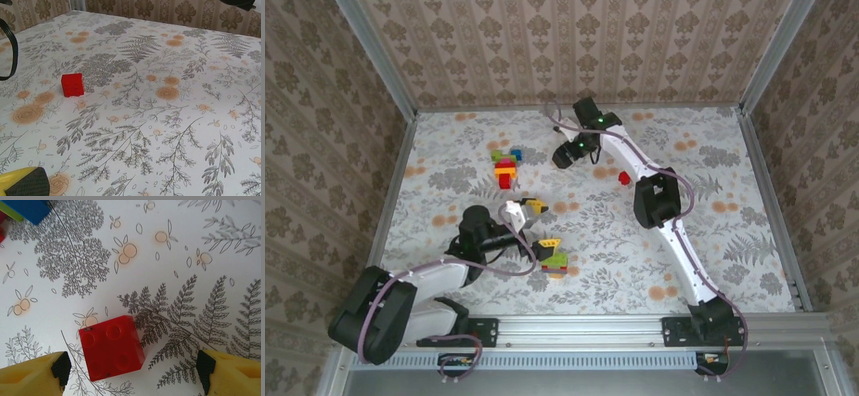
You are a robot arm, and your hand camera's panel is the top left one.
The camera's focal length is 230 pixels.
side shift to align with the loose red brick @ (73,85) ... left 134 mm
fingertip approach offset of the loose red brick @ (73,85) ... 267 mm
